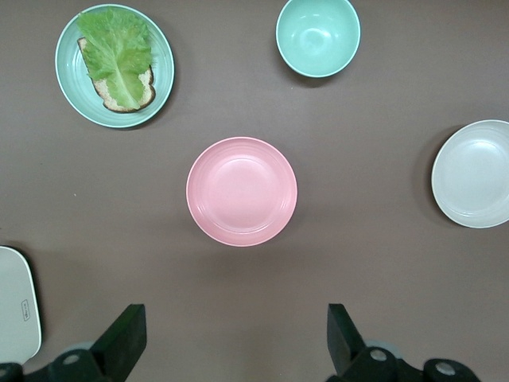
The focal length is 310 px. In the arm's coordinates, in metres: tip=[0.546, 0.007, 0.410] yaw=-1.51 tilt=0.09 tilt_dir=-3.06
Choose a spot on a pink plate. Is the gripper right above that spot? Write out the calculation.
Pink plate: pixel (241, 191)
Going straight down, the gripper lands at: (251, 189)
Error right in the image ~ -0.018 m
Error up in the image ~ -0.004 m
Image right, in the arm's axes = (cos(yaw), sin(yaw)) = (cos(-1.51), sin(-1.51)) = (0.061, -0.998)
Image up, in the arm's axes = (-sin(yaw), cos(yaw)) = (0.998, 0.061)
Move = error right * image right + error up * image up = -0.018 * (0.061, -0.998) + (-0.004) * (0.998, 0.061) = (-0.005, 0.018) m
Goal = tip + move = (0.546, 0.007) + (-0.005, 0.018) = (0.541, 0.025) m
Length of the move = sqrt((-0.005)**2 + 0.018**2) = 0.019 m
Lined up (within 0.02 m)? 0.019 < 0.02, so yes
